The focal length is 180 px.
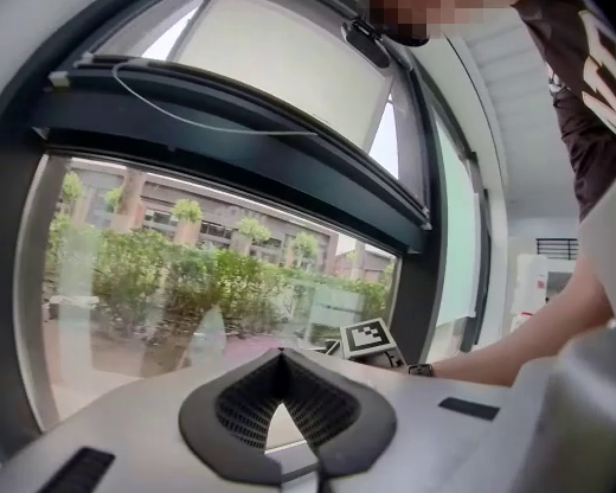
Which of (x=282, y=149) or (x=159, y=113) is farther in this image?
(x=282, y=149)

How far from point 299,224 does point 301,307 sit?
6.74 inches

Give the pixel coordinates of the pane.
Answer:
(164,294)

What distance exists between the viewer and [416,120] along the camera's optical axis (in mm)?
535

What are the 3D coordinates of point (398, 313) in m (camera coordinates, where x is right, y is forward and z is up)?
(0.285, 0.514, -0.201)

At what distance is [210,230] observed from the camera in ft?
0.86

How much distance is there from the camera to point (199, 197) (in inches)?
9.79

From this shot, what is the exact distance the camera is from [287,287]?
34.3cm

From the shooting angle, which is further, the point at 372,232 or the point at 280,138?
the point at 372,232

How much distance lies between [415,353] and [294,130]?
0.61 metres

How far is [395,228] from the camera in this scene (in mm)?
390

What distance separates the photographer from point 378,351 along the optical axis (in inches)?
7.37

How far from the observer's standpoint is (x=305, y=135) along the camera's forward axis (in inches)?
9.06

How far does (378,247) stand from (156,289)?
502 millimetres

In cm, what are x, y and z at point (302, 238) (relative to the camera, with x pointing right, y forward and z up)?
(-1.0, 35.5, 1.5)

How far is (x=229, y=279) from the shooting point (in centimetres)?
28.3

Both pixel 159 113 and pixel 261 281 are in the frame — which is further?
pixel 261 281

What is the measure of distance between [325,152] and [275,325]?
1.046 feet
